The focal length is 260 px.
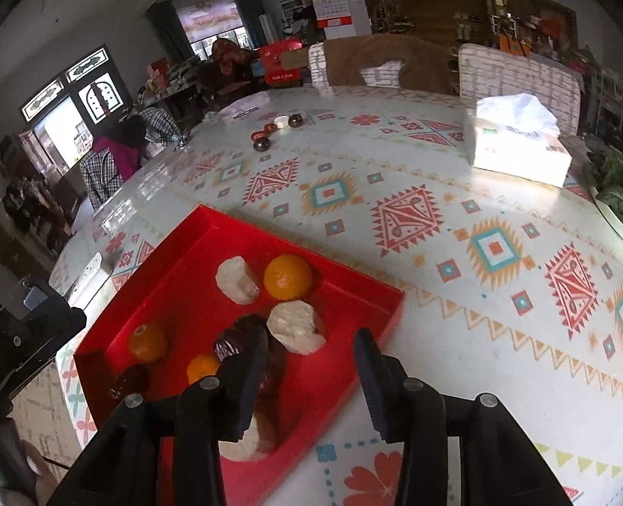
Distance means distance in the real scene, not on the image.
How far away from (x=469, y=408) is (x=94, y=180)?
114.7 cm

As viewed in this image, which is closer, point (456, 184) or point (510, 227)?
point (510, 227)

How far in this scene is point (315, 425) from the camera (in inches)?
5.31

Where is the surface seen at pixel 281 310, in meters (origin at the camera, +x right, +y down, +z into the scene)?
(-0.020, 0.039, 0.171)

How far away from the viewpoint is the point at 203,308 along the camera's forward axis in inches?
8.37

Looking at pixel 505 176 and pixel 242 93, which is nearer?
pixel 505 176

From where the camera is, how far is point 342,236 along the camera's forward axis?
9.20 inches

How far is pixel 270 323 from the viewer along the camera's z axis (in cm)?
16.6

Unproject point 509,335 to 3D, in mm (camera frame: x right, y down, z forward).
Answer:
(141, 56, 138)

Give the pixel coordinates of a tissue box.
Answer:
(519, 145)

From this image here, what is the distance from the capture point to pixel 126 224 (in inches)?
14.84

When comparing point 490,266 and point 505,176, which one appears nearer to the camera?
point 490,266

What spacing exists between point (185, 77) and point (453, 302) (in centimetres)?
372.9

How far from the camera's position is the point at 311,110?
481 mm

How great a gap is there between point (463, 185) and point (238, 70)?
354.0cm

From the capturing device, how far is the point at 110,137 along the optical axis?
0.706 metres

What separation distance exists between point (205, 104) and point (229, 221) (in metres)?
3.427

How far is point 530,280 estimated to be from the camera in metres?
0.158

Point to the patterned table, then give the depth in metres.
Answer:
[462,245], 0.196 metres

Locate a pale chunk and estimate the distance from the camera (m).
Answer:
(296, 326), 0.158 m
